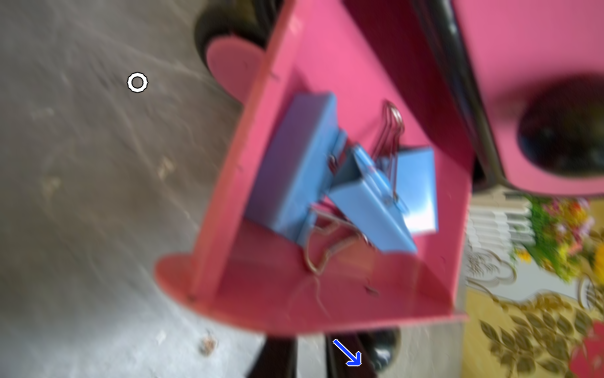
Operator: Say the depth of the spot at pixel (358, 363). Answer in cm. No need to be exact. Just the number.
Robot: 6
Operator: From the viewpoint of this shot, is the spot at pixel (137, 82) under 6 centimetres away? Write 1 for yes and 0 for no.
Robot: 0
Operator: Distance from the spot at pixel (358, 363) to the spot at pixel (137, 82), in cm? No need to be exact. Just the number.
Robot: 15
